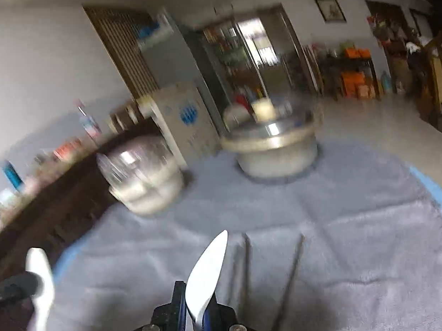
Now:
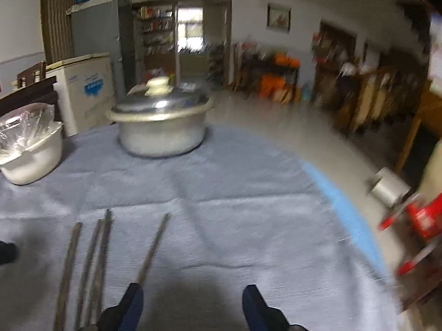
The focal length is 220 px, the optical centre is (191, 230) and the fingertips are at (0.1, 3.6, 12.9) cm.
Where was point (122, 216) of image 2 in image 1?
[258, 241]
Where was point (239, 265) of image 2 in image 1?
[371, 280]
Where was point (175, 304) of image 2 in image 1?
[318, 321]
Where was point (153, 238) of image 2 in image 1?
[291, 260]
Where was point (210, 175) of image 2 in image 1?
[332, 193]
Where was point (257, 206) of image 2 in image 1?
[379, 219]
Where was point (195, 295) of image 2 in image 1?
[336, 311]
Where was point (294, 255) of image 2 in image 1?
[415, 265]
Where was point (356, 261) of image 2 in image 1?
out of view
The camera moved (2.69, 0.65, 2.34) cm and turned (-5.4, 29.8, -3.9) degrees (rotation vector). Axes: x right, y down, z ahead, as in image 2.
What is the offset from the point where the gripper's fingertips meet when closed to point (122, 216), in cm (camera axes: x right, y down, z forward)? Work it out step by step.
Match in image 1: (258, 241)
Lens distortion: too large to triangulate
Estimated depth ≈ 28.7 cm
Right of the camera ≈ -9.3 cm
Down from the camera ≈ -1.9 cm
From the fingertips = (right, down, depth) − fingertips = (-9.3, -1.9, 28.7) − (0.1, 3.6, 12.9) = (-9.4, -5.5, 15.8) cm
Would closing now pinch that exact spot? no
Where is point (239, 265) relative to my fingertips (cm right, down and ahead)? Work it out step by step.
Match in image 1: (371, 280)
Lens distortion: too large to triangulate
Estimated depth ≈ 23.2 cm
Right of the camera ≈ 5.3 cm
Down from the camera ≈ 3.8 cm
From the fingertips = (right, down, depth) − fingertips = (5.3, 3.8, 23.2) − (0.1, 3.6, 12.9) = (5.2, 0.2, 10.3) cm
Would closing now pinch that exact spot? no
